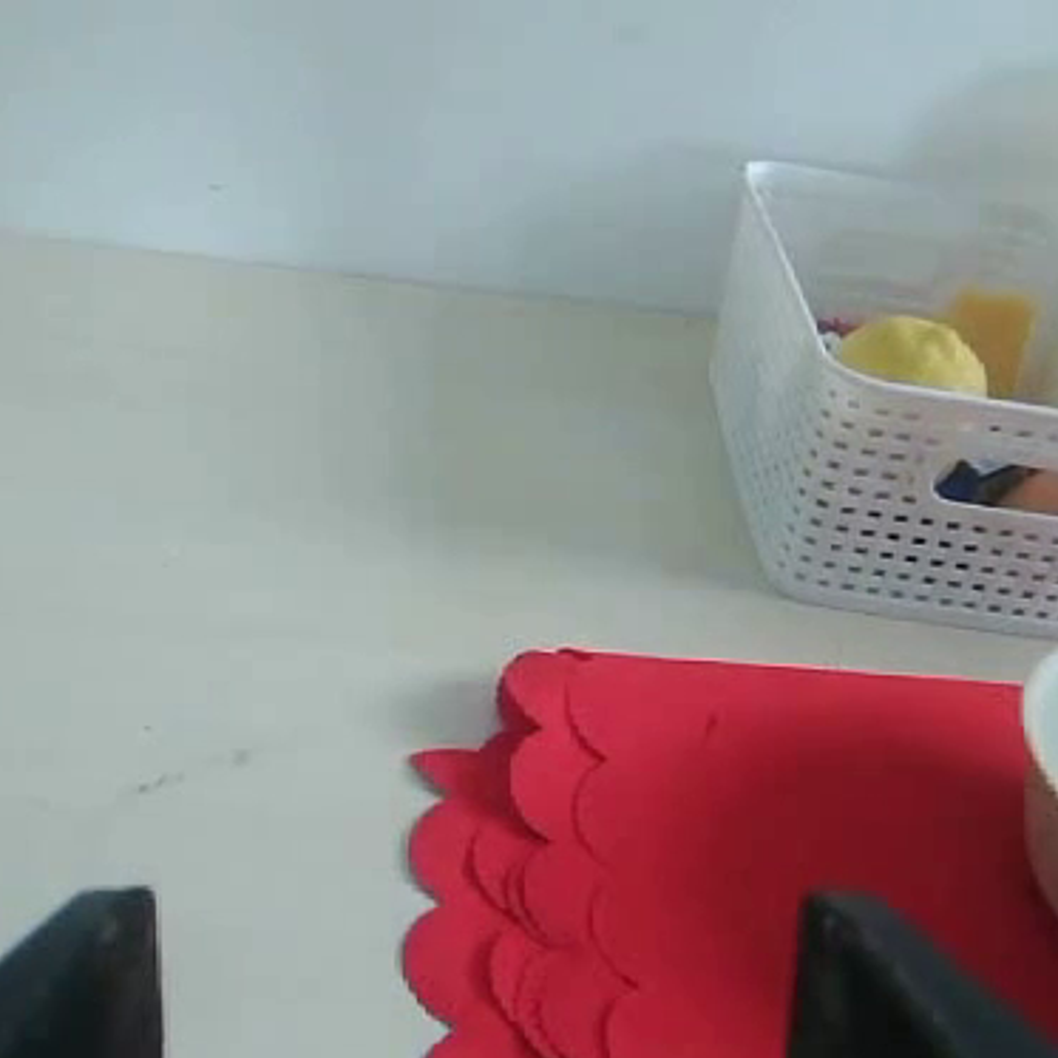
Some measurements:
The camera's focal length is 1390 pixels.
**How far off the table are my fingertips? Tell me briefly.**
I'd estimate 16.9 centimetres.

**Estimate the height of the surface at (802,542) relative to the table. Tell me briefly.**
It's 2.3 centimetres up.

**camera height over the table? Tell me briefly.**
The camera is at 26.4 centimetres.

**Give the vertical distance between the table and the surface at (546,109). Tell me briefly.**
It's 8.7 centimetres up.

